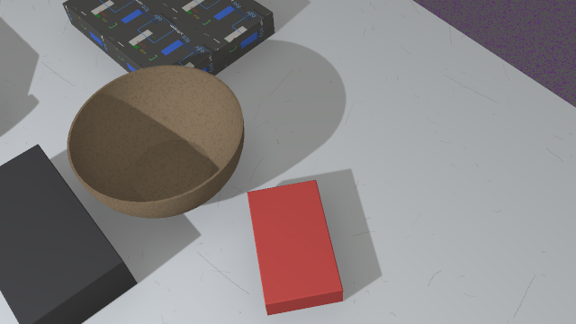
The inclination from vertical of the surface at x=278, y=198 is 90°.
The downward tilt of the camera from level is 54°.
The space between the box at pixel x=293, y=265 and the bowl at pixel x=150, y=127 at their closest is 2 centimeters.
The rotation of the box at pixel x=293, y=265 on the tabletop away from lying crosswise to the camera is 80°.
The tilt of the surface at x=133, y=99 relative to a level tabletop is 69°.
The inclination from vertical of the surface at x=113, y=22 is 90°.
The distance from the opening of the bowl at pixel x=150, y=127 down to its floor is 6 centimeters.
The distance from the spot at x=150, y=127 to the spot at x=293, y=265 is 20 centimeters.
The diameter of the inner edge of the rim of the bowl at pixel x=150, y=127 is 14 centimeters.
